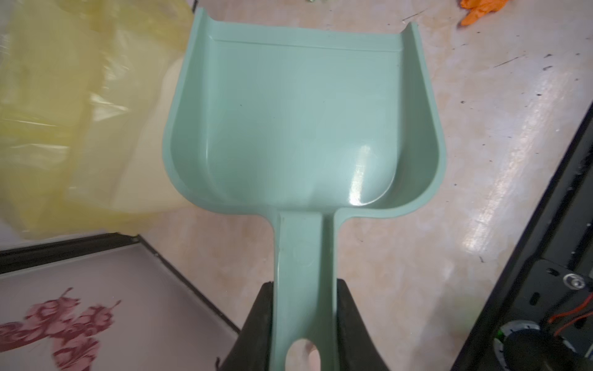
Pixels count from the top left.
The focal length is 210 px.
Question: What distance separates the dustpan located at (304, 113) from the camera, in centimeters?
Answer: 14.1 cm

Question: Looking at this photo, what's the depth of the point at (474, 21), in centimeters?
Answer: 28.1 cm

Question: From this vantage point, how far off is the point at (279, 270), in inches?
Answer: 3.2 in

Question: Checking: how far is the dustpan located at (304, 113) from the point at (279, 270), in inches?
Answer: 3.8 in

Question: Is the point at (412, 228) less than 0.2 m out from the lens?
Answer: no

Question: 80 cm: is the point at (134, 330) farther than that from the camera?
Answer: no

